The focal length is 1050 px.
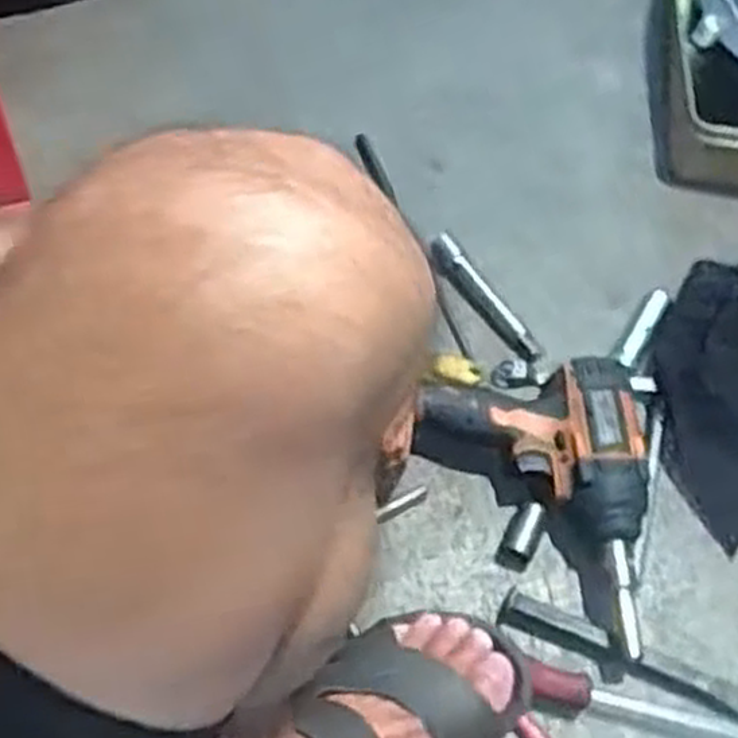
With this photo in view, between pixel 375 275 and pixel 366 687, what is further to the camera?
pixel 366 687

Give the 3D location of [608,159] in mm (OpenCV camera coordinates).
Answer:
(213, -186, 955)

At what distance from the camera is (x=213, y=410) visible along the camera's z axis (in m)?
0.266

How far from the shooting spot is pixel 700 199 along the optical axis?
934mm

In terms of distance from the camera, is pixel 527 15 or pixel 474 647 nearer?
pixel 474 647

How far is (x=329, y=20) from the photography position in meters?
1.053

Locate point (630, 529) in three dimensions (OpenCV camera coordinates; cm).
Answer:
(18.3, 11.3, 73.9)

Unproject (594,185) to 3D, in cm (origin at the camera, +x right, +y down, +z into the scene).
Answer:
(19.9, -16.2, 94.3)

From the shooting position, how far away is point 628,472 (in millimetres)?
740

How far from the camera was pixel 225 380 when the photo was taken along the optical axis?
26.4 cm

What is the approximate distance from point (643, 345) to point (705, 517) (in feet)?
0.471

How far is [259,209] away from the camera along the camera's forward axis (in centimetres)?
27.0

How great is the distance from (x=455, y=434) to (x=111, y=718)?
0.487 m

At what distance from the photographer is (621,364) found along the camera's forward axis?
824 mm

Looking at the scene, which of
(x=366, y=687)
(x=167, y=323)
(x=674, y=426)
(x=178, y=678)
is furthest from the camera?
(x=674, y=426)

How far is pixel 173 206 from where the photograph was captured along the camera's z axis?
0.268m

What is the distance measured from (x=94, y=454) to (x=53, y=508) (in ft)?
0.068

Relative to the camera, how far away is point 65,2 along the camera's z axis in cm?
101.8

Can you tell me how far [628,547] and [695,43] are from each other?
482 mm

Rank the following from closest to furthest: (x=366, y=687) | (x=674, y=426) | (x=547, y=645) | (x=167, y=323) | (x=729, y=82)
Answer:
1. (x=167, y=323)
2. (x=366, y=687)
3. (x=547, y=645)
4. (x=674, y=426)
5. (x=729, y=82)

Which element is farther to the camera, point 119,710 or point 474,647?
point 474,647

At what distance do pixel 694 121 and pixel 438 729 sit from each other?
56.1 centimetres

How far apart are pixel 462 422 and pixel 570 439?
0.078m
